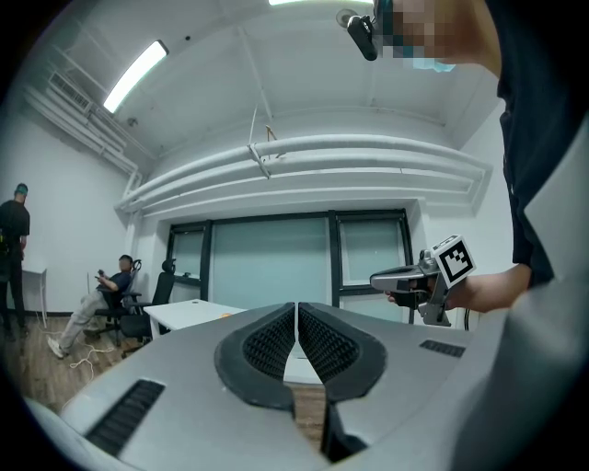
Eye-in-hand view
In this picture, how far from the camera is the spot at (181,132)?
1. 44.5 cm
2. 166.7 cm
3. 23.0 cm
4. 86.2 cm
2. 166.7 cm

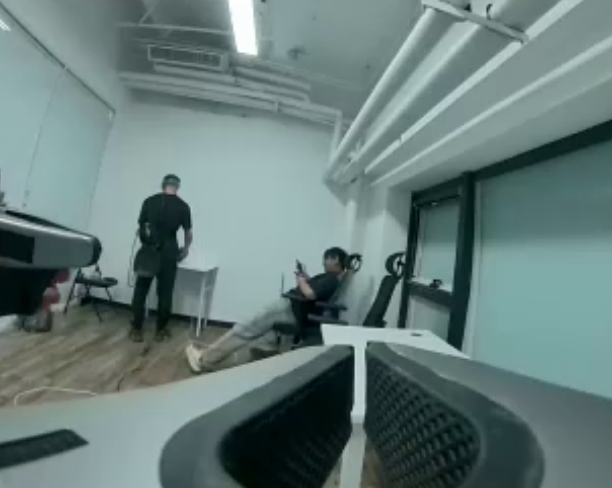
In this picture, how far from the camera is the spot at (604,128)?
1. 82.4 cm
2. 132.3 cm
1. 82.4 cm

